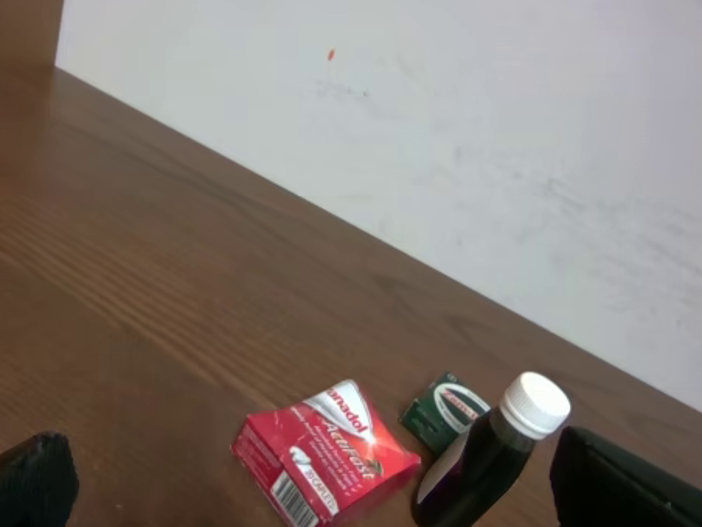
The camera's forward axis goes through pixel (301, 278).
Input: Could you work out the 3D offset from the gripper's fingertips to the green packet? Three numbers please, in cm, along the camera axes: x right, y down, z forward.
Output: [10.6, 5.9, 26.7]
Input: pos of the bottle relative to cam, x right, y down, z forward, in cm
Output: [9.5, 10.4, 27.4]
